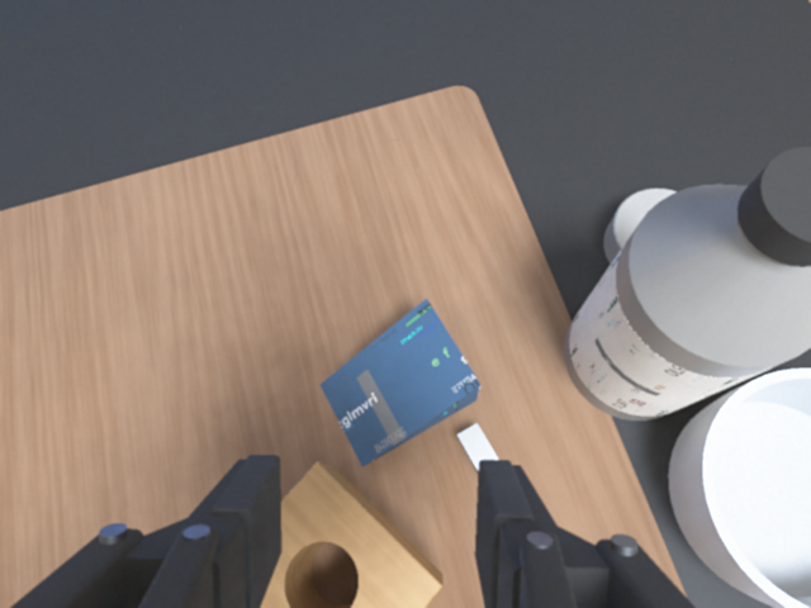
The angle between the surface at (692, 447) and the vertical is 2°.
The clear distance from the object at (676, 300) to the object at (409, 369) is 0.051 m.
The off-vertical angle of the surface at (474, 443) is 90°.
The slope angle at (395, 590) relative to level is 0°.
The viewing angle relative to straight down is 21°.
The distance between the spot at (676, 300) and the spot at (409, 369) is 0.133 m.
